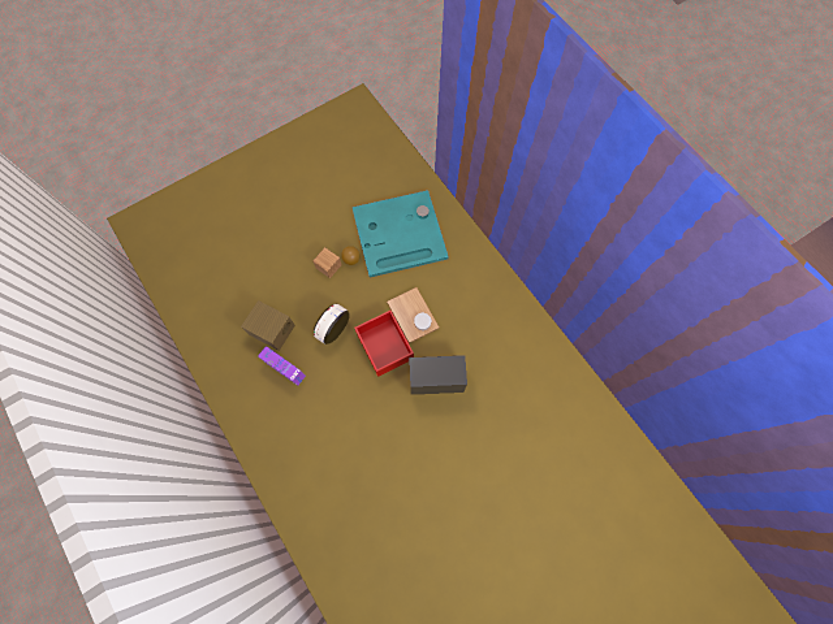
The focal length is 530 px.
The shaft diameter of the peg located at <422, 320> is 3.7 cm.
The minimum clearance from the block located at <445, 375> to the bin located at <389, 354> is 1.3 cm.
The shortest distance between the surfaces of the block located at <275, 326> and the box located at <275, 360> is 1.0 cm.
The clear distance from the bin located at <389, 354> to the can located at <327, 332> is 2.9 cm.
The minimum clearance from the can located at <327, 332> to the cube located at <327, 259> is 8.4 cm.
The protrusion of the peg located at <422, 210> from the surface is 1.4 cm.
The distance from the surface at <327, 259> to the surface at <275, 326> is 19.0 cm.
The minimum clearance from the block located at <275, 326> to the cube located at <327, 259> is 13.1 cm.
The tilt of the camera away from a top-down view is 19°.
